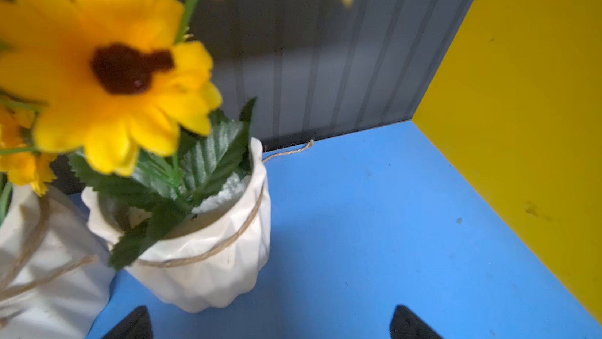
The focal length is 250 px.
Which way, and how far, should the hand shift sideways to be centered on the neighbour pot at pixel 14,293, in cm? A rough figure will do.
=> 10 cm left
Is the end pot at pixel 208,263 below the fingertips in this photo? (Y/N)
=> N
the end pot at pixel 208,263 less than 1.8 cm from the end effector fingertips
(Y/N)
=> N
